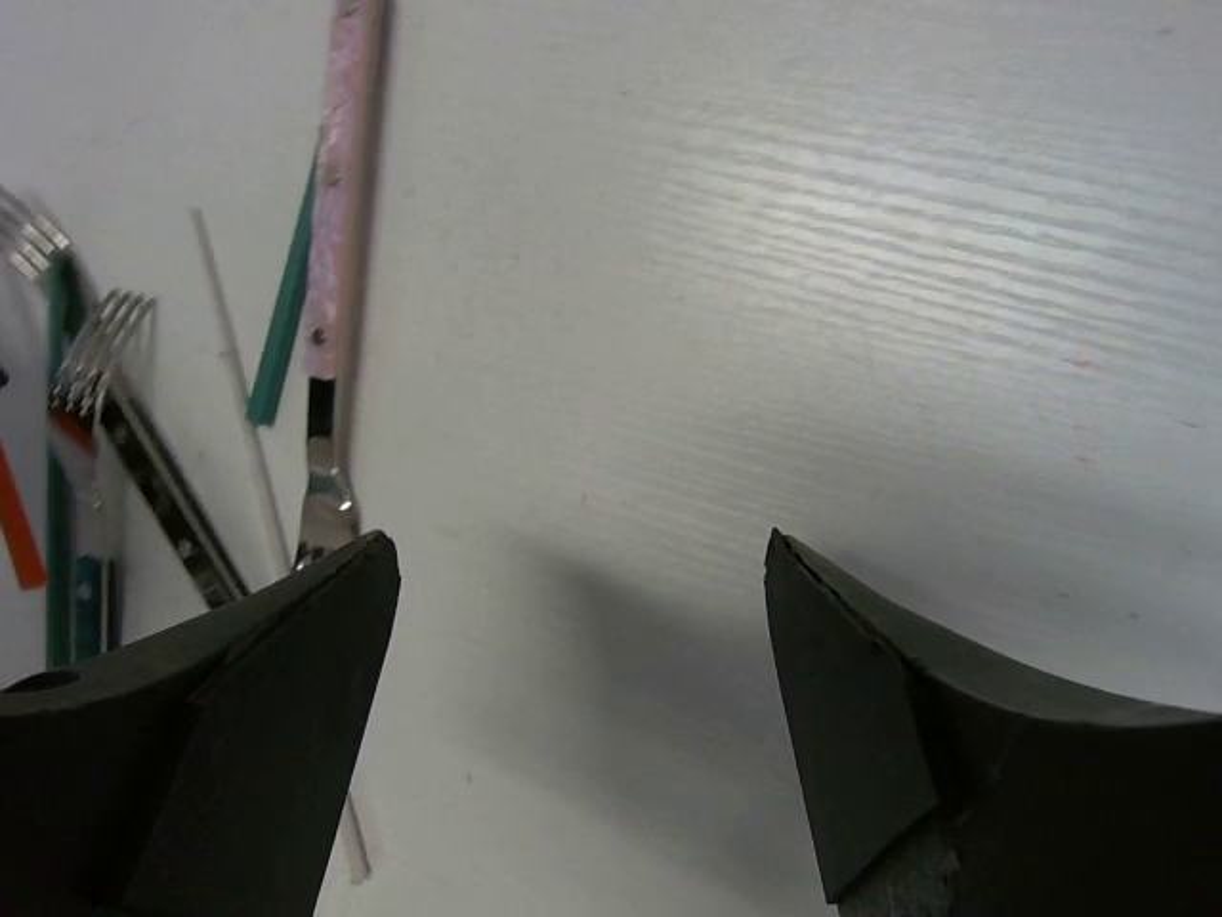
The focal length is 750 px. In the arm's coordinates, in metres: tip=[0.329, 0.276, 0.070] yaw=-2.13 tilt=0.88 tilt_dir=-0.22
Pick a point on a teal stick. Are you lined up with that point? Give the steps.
Teal stick: at (287, 316)
Where the gripper would land, going straight down: (667, 518)
Gap right in the picture ≈ -0.124 m
Gap up in the picture ≈ 0.058 m
Picture right, in the arm's axes = (cos(yaw), sin(yaw)) = (cos(-2.13), sin(-2.13)) = (-0.531, -0.848)
Picture up, in the arm's axes = (-sin(yaw), cos(yaw)) = (0.848, -0.531)
Move = gap right * picture right + gap up * picture up = -0.124 * (-0.531, -0.848) + 0.058 * (0.848, -0.531) = (0.115, 0.074) m
New position = tip + move = (0.329, 0.276) + (0.115, 0.074) = (0.444, 0.350) m
Length of the move = sqrt(0.115^2 + 0.074^2) = 0.137 m
Lined up (within 0.02 m)? 0.137 >= 0.02, so no
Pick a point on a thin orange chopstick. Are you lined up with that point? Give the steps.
Thin orange chopstick: at (23, 549)
Where the gripper would land, going straight down: (667, 518)
Gap right in the picture ≈ -0.226 m
Gap up in the picture ≈ -0.020 m
Picture right, in the arm's axes = (cos(yaw), sin(yaw)) = (cos(-2.13), sin(-2.13)) = (-0.531, -0.848)
Picture up, in the arm's axes = (-sin(yaw), cos(yaw)) = (0.848, -0.531)
Move = gap right * picture right + gap up * picture up = -0.226 * (-0.531, -0.848) + (-0.020) * (0.848, -0.531) = (0.103, 0.202) m
New position = tip + move = (0.329, 0.276) + (0.103, 0.202) = (0.432, 0.478) m
Length of the move = sqrt(0.103^2 + 0.202^2) = 0.227 m
Lined up (within 0.02 m)? 0.227 >= 0.02, so no
